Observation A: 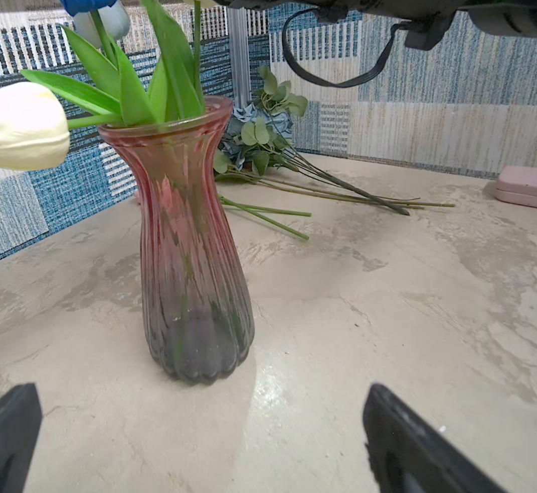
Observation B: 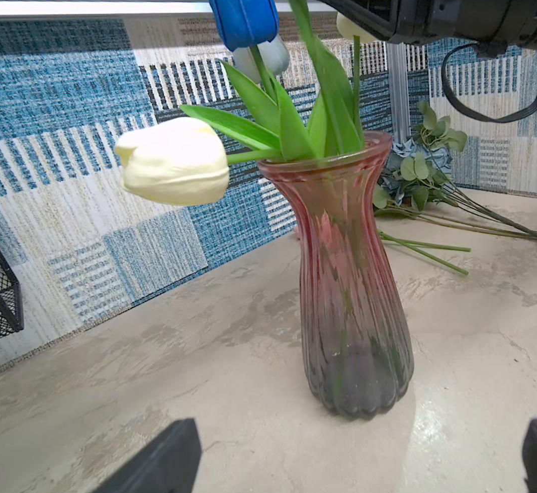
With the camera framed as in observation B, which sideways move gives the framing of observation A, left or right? right
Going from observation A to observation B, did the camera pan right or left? left
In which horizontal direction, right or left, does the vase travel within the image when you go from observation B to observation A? left
